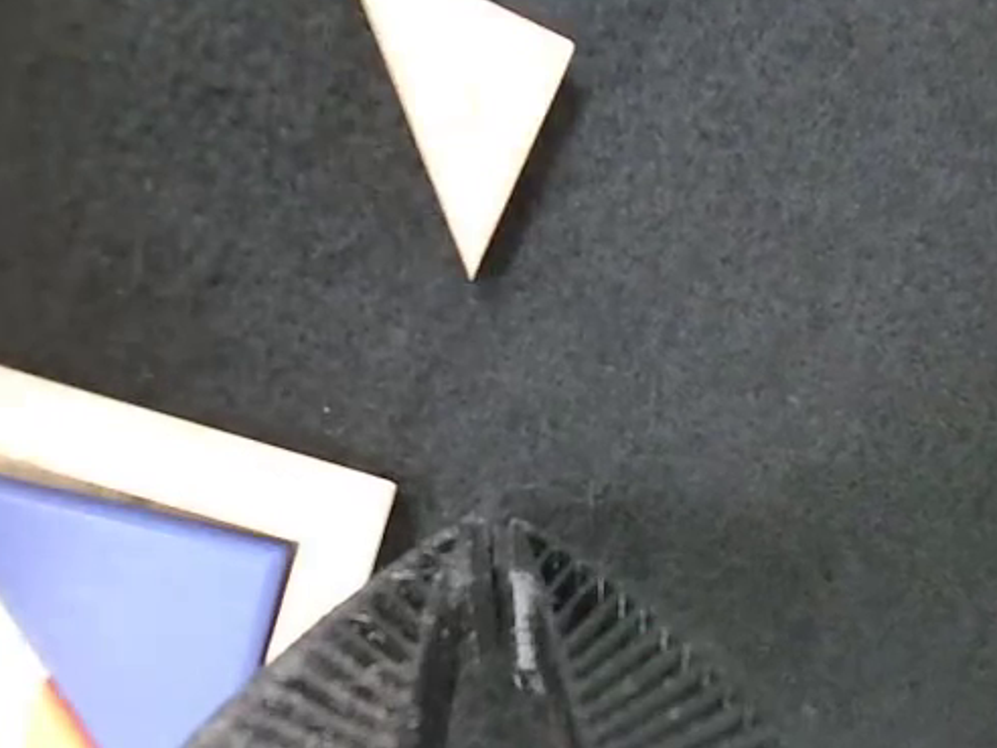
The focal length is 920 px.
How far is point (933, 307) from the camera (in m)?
0.14
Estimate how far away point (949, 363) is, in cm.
14.2
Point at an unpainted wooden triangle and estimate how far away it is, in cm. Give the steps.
Location: (461, 86)
Edge pixels: (406, 117), (572, 53)
Size in pixels = √((572 − 406)² + (117 − 53)²) = 178 px
Real size ≈ 2.6 cm
Depth = focal length × real size / size in pixels = 920 × 2.6 / 178 = 13.4 cm
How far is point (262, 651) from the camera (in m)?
0.12
